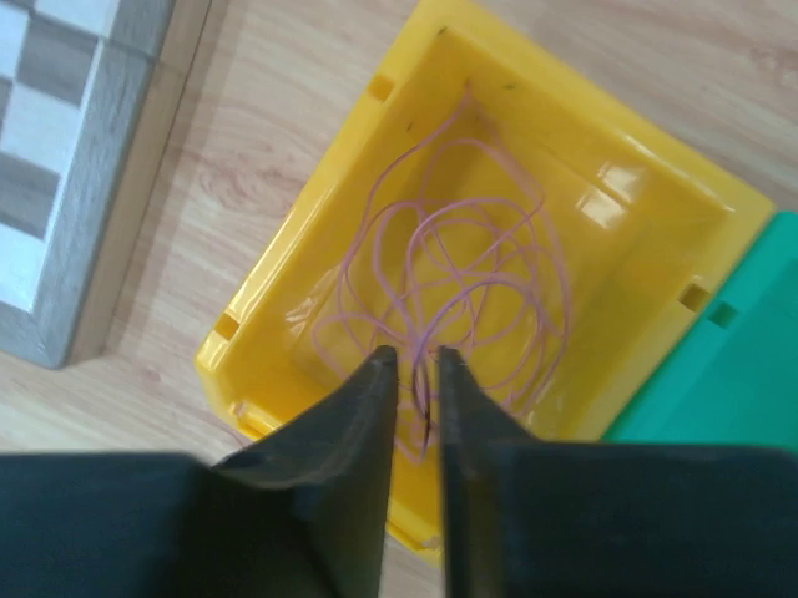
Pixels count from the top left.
1. If I add a logo on one half, which half keeps it off the part of the yellow bin at (x=625, y=224), left or right?
Left.
2. If the camera had to dodge the yellow bin at (x=625, y=224), which way should it dodge, left or right?
Left.
